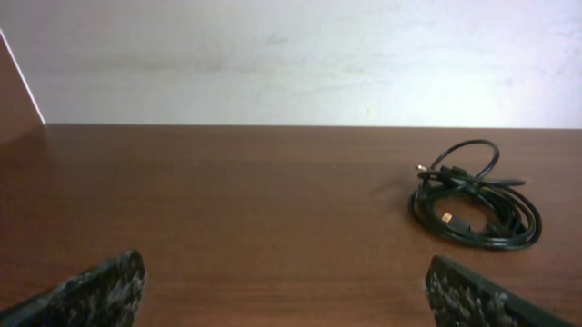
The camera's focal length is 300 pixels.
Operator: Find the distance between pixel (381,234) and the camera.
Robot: approx. 34.6 cm
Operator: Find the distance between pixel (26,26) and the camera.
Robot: approx. 54.5 cm
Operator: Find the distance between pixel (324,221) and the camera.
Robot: approx. 36.7 cm
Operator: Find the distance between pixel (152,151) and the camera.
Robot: approx. 53.1 cm
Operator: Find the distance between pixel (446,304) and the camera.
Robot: approx. 8.6 cm
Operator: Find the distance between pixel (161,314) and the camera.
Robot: approx. 26.0 cm
